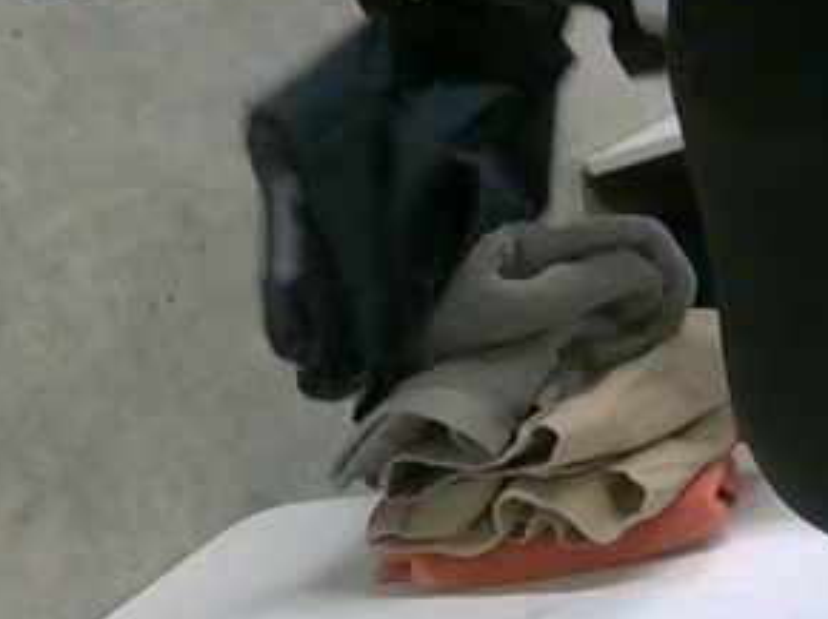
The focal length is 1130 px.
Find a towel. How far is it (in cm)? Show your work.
Location: (546, 309)
Edge pixels: (352, 440), (664, 228)
Span in the image = √((664 - 352)² + (440 - 228)²) = 377 px
True span ≈ 22.2 cm
Distance = focal length × true span / span in the image = 1130 × 22.2 / 377 = 66.5 cm
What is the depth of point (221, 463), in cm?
102.2
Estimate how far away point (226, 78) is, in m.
1.130
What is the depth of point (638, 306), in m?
0.654
